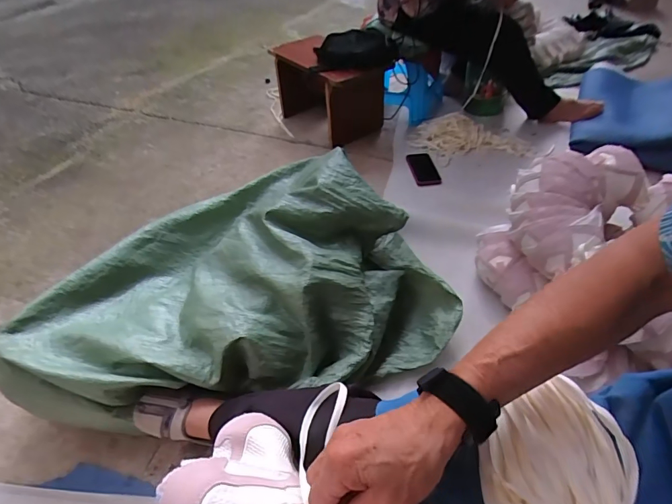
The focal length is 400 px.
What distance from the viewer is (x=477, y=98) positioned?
5.077 feet

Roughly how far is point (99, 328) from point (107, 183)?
3.077 ft

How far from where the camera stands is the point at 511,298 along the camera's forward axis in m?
0.860

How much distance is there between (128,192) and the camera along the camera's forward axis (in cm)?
141.8

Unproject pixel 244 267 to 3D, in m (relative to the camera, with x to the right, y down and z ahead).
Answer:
(-0.178, 0.031, 0.788)

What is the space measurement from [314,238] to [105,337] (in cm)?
43.0

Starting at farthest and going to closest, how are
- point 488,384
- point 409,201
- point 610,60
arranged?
1. point 610,60
2. point 409,201
3. point 488,384

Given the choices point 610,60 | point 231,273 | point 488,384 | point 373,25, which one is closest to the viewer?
point 488,384

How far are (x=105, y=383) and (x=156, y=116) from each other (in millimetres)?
1679

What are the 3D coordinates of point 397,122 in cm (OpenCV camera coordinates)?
(25.8, -53.8, 165.5)

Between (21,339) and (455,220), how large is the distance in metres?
1.020

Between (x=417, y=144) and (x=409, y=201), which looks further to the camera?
(x=417, y=144)

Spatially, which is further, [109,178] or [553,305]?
[109,178]

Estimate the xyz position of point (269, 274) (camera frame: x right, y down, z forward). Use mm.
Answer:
(-124, 42, 752)

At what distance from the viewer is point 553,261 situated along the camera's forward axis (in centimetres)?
73.7

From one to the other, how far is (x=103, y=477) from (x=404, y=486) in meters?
0.696

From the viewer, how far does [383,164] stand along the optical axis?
1452 mm

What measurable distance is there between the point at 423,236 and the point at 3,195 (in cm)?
157.0

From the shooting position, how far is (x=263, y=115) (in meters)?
1.840

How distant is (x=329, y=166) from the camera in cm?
87.0

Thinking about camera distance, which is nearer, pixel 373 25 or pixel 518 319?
pixel 518 319

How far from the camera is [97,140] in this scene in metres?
1.799

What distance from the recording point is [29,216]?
1370mm
